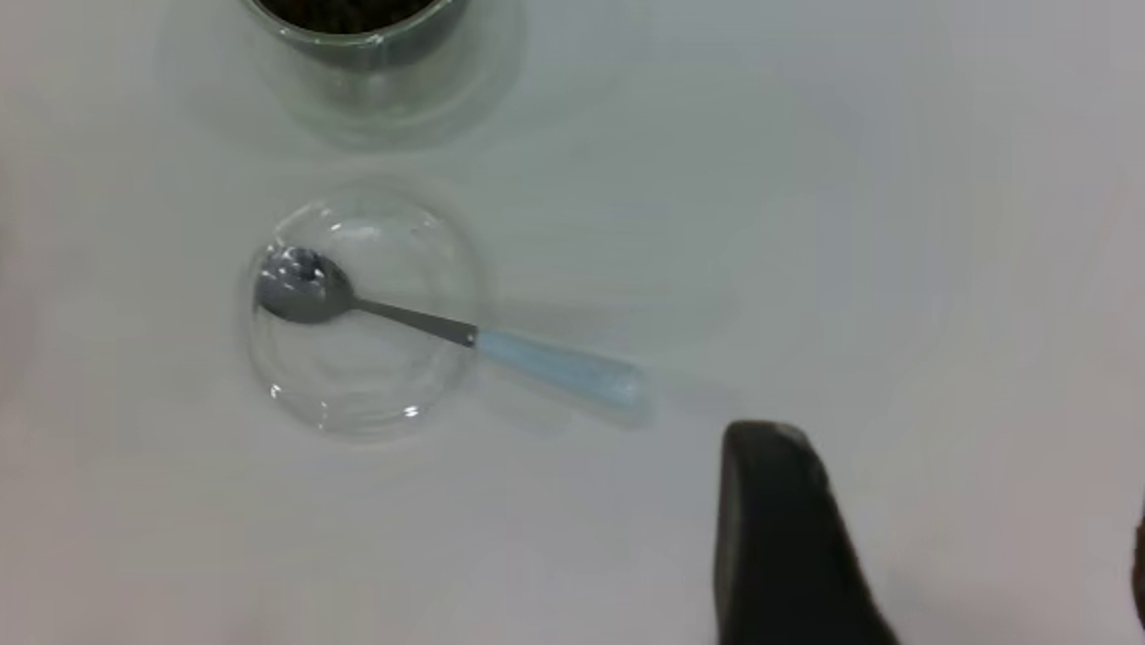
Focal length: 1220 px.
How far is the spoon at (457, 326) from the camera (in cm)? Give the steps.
True size ≈ 13.8 cm
Opposite edges: (257, 274), (642, 375)
Size in pixels = √((642 − 257)² + (375 − 274)²) = 398 px
Distance = focal length × true size ÷ size in pixels = 1220 × 13.8 ÷ 398 = 42.3 cm
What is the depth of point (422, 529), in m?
0.398
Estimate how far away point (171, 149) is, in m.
0.462
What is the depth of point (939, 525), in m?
0.383
